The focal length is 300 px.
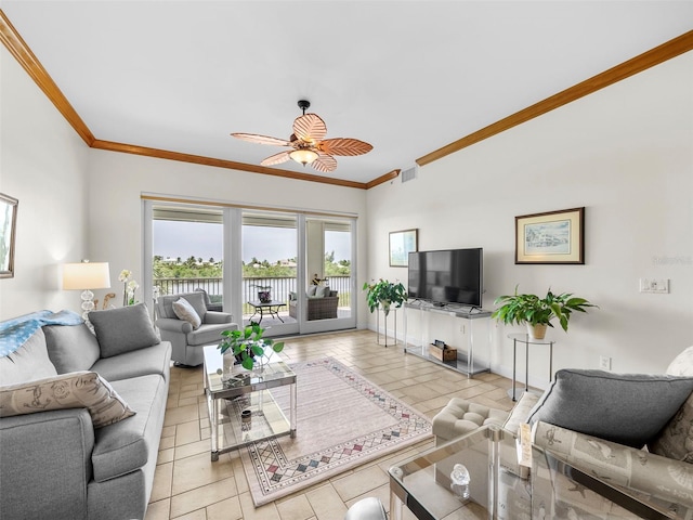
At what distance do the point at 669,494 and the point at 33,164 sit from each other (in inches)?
166

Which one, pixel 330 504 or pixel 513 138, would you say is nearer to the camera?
pixel 330 504

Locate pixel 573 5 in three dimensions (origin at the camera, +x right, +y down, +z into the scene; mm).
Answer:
(1401, -1568, 1879)

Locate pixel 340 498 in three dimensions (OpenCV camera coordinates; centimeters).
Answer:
(-3, 133, 170)

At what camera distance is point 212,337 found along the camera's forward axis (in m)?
3.81

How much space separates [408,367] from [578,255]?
2.18 m

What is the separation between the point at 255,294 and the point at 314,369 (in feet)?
6.52

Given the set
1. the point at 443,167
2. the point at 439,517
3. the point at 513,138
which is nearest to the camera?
the point at 439,517

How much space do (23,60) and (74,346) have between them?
7.10ft

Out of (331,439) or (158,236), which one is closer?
(331,439)

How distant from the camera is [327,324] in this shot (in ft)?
18.7

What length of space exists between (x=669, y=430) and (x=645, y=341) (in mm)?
1649

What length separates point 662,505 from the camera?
40.2 inches

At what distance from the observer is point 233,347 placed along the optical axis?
2289 mm

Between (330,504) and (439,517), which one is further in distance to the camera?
(330,504)

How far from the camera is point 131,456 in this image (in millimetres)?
1377

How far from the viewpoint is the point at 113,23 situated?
2.01m

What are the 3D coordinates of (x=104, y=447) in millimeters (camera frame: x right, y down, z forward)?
(-1070, 831, 1346)

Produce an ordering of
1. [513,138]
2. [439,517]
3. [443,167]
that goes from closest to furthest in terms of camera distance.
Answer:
1. [439,517]
2. [513,138]
3. [443,167]

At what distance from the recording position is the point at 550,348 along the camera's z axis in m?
2.82

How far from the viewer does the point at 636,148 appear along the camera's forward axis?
8.07 ft

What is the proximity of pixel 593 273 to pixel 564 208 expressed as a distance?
66cm

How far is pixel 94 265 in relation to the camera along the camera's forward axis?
303 centimetres
